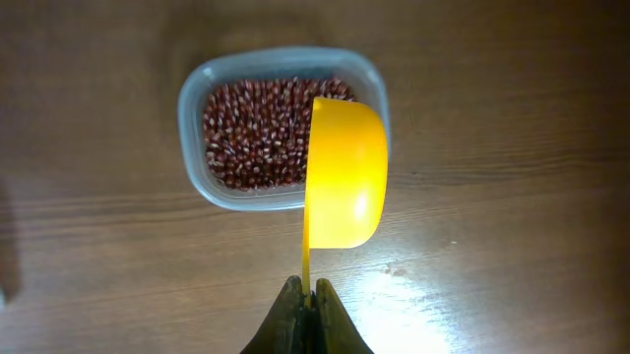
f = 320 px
distance camera the tub located at x=184, y=128
Use centimetres.
Answer: ~23.5 cm.
What's the camera's distance to the small dark reddish-brown beans located at x=250, y=133 in centimetres?
Answer: ~26.9 cm.
depth of pixel x=555, y=326
Use centimetres.
Answer: ~38.6 cm.
Between pixel x=107, y=272 and pixel x=545, y=102, what's closest to the camera?
Answer: Pixel x=107, y=272.
Report the depth value at pixel x=129, y=190. Use centimetres.
Answer: ~30.3 cm.
